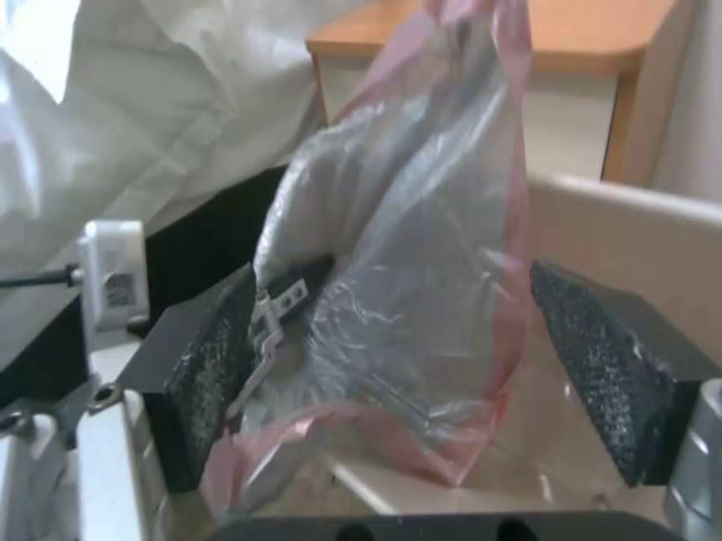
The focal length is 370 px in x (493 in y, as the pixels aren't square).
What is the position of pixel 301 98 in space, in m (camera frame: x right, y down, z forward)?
(-0.098, -0.208, 0.591)

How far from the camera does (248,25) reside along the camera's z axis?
0.50m

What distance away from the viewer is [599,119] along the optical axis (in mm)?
313

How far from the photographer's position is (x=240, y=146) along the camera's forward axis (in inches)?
20.76

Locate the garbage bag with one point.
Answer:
(399,285)

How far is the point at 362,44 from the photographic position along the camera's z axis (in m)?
0.44

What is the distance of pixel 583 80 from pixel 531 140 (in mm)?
61

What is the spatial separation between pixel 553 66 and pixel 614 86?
0.05 metres

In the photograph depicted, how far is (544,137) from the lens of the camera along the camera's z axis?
1.151 ft

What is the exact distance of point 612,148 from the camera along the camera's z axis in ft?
1.03

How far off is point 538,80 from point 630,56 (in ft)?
0.23

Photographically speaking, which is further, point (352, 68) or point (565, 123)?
point (352, 68)

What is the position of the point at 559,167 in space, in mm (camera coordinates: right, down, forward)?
(193, -74, 354)

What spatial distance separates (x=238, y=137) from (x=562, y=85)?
40.9 cm

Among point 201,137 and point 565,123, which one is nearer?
point 565,123

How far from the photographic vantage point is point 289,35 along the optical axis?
554mm

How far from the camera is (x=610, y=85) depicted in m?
0.30

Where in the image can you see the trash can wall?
(624, 233)
